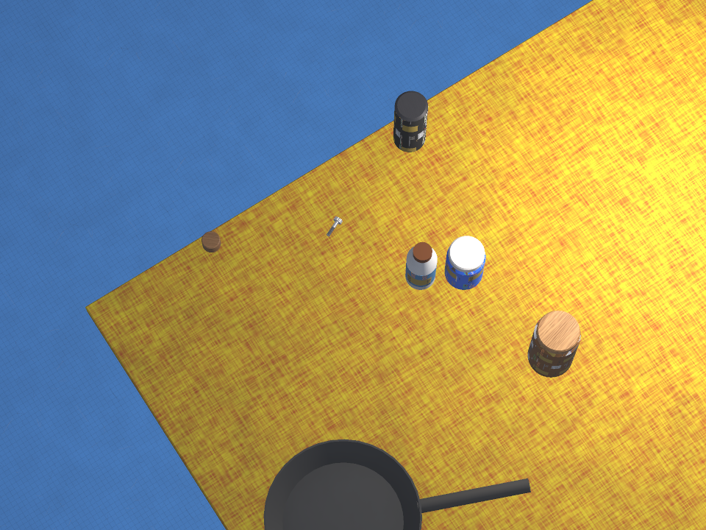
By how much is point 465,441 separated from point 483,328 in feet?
0.61

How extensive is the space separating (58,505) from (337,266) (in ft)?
3.46

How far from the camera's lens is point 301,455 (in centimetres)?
290.0

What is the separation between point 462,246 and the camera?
2.95 m

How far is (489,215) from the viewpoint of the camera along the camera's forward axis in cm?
307.1

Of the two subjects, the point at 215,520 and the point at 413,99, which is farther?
the point at 215,520

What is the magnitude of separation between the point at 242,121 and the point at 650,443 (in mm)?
1446

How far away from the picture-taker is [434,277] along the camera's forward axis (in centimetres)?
300.9

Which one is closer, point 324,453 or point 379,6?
point 324,453

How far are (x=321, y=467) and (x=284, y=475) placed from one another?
68 millimetres

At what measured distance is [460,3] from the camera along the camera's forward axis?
4.16 meters

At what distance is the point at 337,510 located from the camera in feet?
9.54

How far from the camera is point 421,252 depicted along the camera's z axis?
9.599ft

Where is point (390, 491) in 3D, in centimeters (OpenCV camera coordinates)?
(5.8, 34.9, 291.9)

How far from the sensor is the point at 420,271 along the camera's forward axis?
9.681 ft

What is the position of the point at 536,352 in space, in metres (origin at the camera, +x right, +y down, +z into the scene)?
(0.281, 0.134, 2.901)

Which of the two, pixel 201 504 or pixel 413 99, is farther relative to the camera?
pixel 201 504
